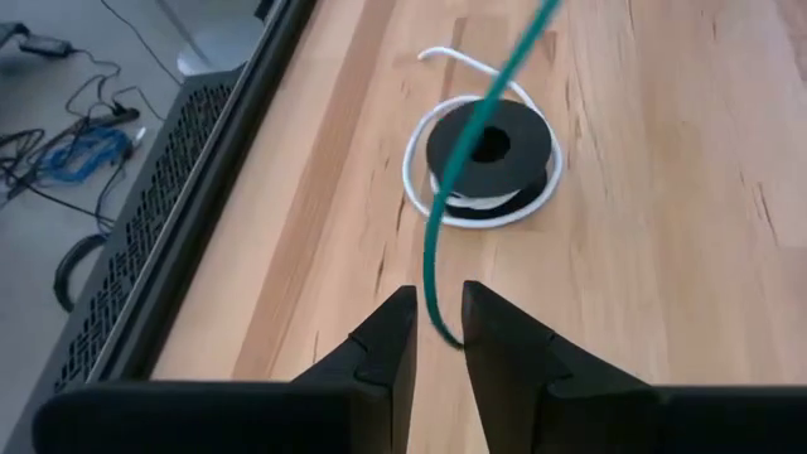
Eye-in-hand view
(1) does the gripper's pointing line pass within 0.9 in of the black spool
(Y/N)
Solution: N.
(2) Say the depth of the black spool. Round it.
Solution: 8 in.
